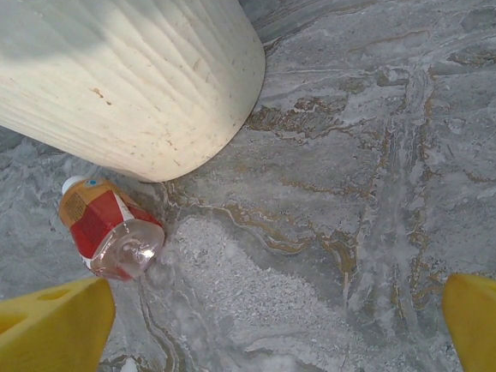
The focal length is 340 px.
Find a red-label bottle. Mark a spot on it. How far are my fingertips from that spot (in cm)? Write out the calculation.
Where the fingertips would meet: pixel (279, 293), depth ≈ 9.3 cm
Red-label bottle: pixel (110, 226), depth ≈ 26.3 cm
Ahead = object depth - fingertip depth = 26.3 - 9.3 = 17.0 cm
Right of the fingertips ≈ -13.2 cm
Down from the fingertips ≈ 1.2 cm
Total distance = √(ahead² + right² + down²) = √(17.0² + (-13.2)² + 1.2²) = 21.6 cm
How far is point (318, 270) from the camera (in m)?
0.234
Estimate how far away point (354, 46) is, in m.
0.307
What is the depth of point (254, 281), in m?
0.252
